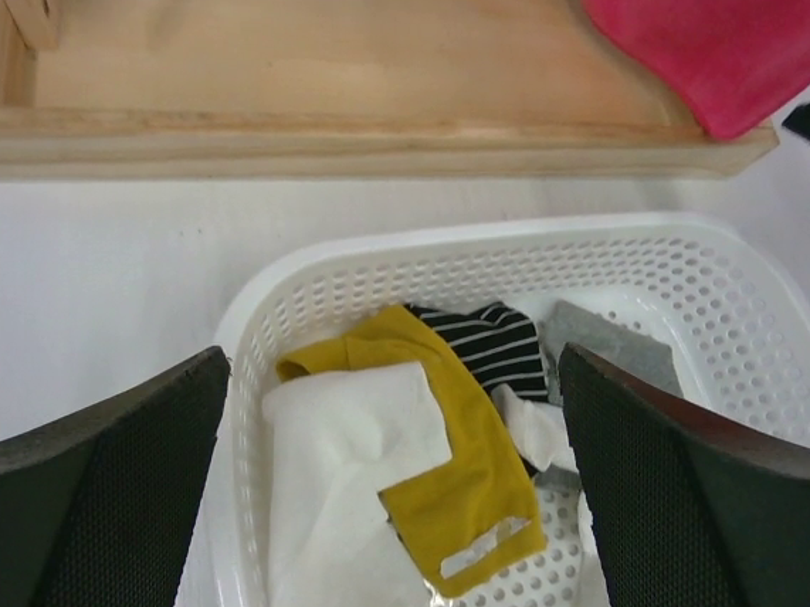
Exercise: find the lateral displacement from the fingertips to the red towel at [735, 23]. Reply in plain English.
I need to move sideways to line up with the red towel at [735, 23], and the move is 10.0 inches to the right.
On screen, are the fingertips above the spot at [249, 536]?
Yes.
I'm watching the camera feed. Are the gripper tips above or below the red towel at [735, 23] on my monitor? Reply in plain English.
The gripper tips appear below the red towel at [735, 23] in the photo.
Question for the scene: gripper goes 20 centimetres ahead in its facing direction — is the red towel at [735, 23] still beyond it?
yes
